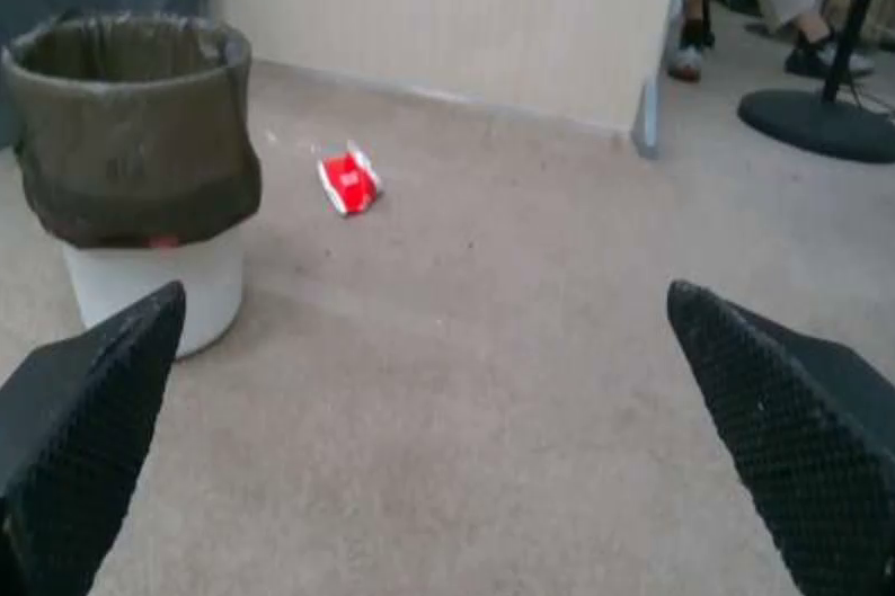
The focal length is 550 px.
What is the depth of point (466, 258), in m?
0.88
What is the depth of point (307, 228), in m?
0.91
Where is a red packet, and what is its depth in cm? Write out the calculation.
Pixel: (348, 179)
Edges: (325, 193), (373, 170)
Size in pixels = √((373 − 325)² + (193 − 170)²) = 53 px
Physical size ≈ 9.3 cm
Distance from the camera = focal length × physical size / size in pixels = 550 × 9.3 / 53 = 96.5 cm
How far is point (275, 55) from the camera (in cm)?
160.0
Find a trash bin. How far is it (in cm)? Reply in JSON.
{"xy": [134, 169], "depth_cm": 53.7}
